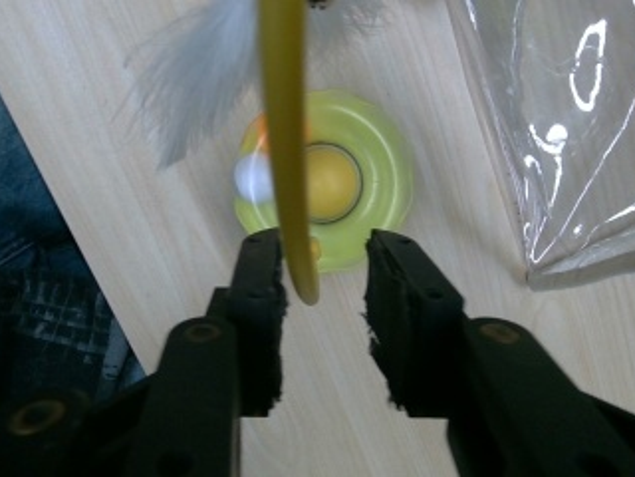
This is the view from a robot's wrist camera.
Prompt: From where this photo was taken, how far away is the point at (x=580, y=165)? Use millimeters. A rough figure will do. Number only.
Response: 272

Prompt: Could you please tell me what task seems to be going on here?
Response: Handling objects on a table

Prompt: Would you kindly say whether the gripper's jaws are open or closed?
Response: Open

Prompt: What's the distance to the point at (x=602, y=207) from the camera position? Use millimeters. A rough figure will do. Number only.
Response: 279

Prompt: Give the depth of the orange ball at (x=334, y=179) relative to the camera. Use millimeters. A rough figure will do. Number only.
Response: 203

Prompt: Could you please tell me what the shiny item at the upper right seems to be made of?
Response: It seems to be made of clear plastic.

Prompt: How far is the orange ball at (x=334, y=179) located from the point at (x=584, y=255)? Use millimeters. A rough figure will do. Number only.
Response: 183

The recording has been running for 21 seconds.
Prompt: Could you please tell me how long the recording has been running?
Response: The recording has been running for 21 seconds.

